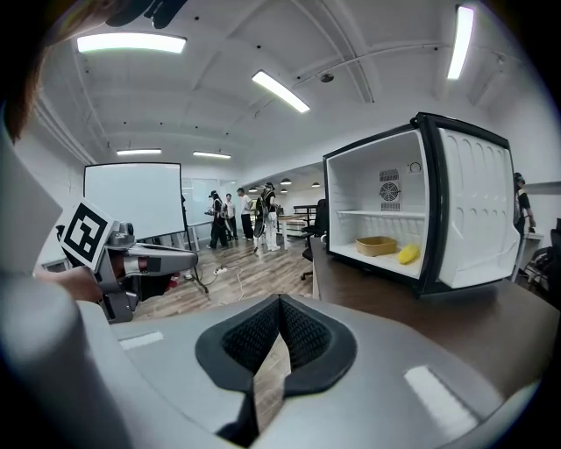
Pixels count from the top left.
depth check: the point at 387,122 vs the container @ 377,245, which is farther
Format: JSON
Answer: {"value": "point at 387,122"}
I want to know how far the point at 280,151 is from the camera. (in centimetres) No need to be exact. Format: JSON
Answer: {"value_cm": 375}
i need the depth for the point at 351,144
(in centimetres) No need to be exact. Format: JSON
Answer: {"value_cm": 41}
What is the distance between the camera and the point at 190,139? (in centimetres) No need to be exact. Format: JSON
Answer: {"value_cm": 337}
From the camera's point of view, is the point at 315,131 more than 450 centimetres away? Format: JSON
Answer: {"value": false}
